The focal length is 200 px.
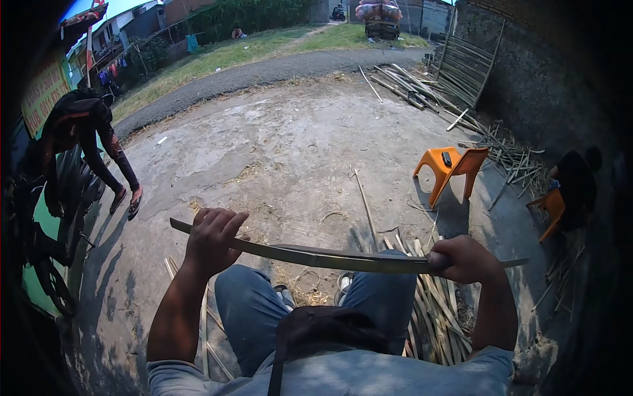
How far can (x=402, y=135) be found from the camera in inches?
55.59

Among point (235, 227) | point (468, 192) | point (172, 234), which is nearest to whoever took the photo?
point (235, 227)

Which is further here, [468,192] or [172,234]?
[468,192]

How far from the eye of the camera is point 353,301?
462 millimetres

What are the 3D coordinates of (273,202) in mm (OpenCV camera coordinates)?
(-233, 6, 1066)

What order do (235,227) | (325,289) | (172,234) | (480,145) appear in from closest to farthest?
(235,227), (325,289), (172,234), (480,145)

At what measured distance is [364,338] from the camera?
0.316 m

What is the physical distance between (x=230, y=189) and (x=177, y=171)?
1.714ft

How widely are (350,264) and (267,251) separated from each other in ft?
0.464

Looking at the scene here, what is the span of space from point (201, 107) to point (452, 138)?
2.500 metres

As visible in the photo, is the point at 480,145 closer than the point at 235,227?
No

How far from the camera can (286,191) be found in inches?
44.01

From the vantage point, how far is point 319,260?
12.77 inches

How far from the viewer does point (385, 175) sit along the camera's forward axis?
1.183 meters

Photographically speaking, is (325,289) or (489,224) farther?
(489,224)

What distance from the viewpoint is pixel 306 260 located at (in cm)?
32.6

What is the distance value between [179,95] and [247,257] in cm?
236.4

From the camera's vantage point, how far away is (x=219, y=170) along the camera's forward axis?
3.934ft

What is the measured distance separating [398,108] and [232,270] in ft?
6.185

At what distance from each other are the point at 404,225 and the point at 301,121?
1.085 meters

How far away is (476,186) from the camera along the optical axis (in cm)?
110.7

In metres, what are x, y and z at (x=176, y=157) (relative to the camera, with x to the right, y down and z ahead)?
(-1.101, -0.345, 1.282)

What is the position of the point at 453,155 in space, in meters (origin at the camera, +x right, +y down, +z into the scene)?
(0.787, -0.268, 0.963)
